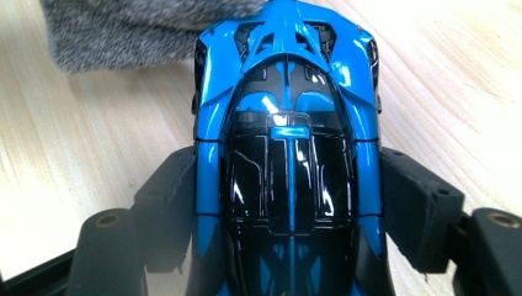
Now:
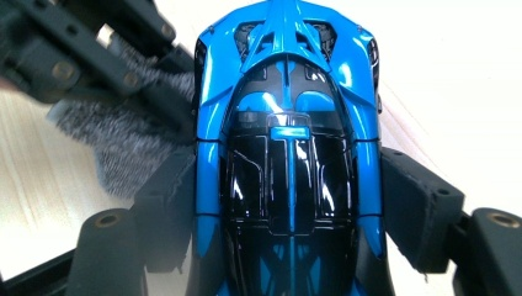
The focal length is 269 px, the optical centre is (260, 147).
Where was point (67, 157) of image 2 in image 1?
[51, 115]
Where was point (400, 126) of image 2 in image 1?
[403, 83]
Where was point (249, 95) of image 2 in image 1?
moved
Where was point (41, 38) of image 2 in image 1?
moved
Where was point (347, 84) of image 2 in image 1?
moved
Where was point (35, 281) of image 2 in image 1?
on the gripper
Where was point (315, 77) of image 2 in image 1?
moved
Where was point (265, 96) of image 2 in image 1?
moved
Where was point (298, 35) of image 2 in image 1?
moved
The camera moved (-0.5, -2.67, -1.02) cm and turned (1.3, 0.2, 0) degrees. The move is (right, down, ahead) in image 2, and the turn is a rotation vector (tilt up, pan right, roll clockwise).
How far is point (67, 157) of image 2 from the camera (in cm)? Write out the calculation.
Same point in image 1: (51, 115)
Lens distortion: small
Without the rotation = (51, 115) rotated by (-1.3, -0.2, 0) degrees = (50, 121)
Parallax in y = 121 - 157 = -36 px
Pixels from centre = 121 - 147 = -26 px
Depth = (focal length · move down - pixels from centre · move ahead) / parallax = (269 · (-2.67) - (-26) · (-1.02)) / (-36) = (-718.23 - 26.52) / (-36) = -744.75 / (-36) = 20.7 cm
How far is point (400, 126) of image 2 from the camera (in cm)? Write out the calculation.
Same point in image 1: (403, 83)
Lens distortion: small
Without the rotation = (403, 83) rotated by (-1.3, -0.2, 0) degrees = (401, 90)
Parallax in y = 90 - 126 = -36 px
Pixels from centre = 90 - 147 = -57 px
Depth = (focal length · move down - pixels from centre · move ahead) / parallax = (269 · (-2.67) - (-57) · (-1.02)) / (-36) = (-718.23 - 58.14) / (-36) = -776.37 / (-36) = 21.6 cm
